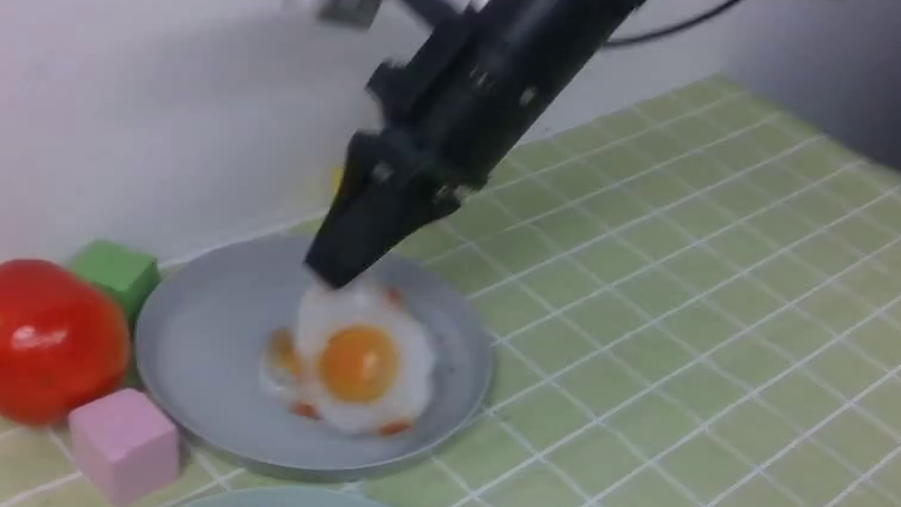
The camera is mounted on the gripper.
If this photo were flipped left to right, would the fried egg near x=352, y=376 appear to the left or right of the lilac cube near x=124, y=430?
Left.
Which way should the lilac cube near x=124, y=430 slide to get farther from the centre of the photo, right or left?
Left.
